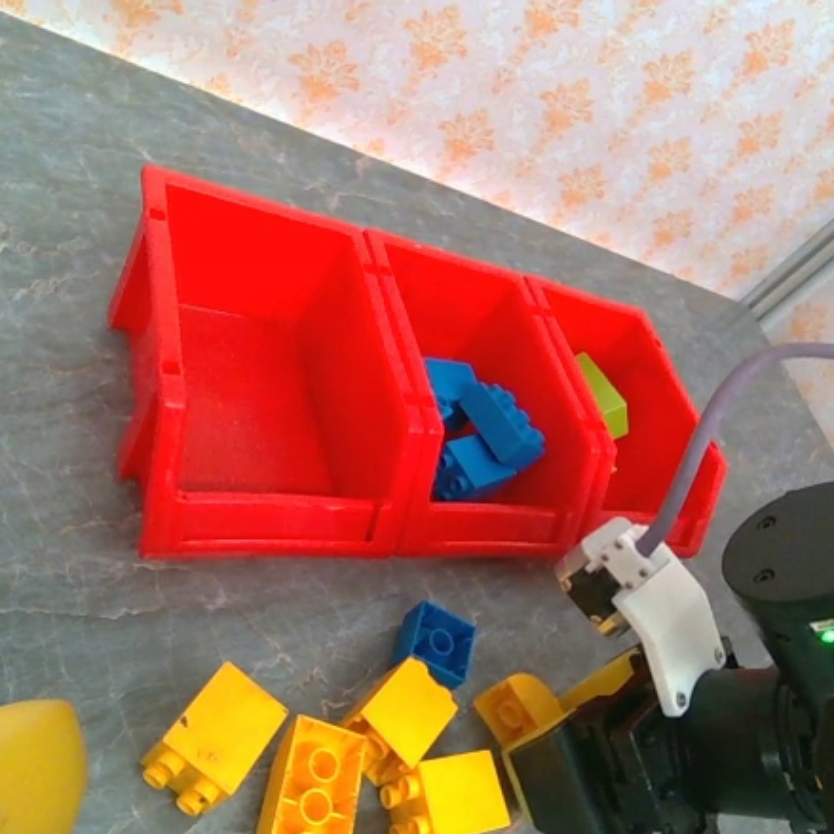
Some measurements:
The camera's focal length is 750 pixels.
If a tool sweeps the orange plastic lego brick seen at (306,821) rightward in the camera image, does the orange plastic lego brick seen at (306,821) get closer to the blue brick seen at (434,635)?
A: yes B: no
A: yes

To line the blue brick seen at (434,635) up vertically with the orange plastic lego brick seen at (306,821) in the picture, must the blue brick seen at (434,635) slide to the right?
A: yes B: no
B: no

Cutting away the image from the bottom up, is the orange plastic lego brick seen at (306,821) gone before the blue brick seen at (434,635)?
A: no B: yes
B: yes

